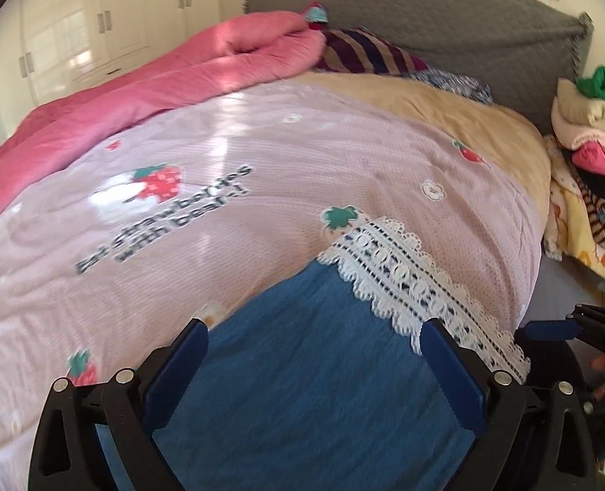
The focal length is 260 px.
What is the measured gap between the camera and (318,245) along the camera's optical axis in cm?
23.6

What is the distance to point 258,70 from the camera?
66.3cm

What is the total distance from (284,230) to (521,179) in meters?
0.413

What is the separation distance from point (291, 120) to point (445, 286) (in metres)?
0.369

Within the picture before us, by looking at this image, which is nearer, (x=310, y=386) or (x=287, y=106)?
(x=310, y=386)

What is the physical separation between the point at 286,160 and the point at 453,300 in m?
0.263

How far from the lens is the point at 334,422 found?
132 millimetres

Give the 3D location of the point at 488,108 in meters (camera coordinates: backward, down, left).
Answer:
(-0.619, -0.460, -0.608)

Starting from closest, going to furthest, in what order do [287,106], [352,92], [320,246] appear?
[320,246] < [287,106] < [352,92]

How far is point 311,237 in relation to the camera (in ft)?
0.803

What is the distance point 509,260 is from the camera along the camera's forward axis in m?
0.218

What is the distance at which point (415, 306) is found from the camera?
167 mm

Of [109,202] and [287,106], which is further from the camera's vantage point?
[287,106]

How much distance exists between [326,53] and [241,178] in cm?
83.4

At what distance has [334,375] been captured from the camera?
14.9cm

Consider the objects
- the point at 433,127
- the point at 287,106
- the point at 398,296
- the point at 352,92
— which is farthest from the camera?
the point at 352,92

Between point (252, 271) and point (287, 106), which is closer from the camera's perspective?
point (252, 271)

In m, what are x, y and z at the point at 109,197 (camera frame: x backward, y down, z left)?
(-0.305, -0.072, 0.284)

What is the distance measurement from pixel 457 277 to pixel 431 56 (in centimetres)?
115.5

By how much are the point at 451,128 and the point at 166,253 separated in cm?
56.0

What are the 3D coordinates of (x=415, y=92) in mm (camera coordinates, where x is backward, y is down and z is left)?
(-626, -452, -327)

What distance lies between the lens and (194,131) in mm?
417

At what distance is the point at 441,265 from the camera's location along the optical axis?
214mm
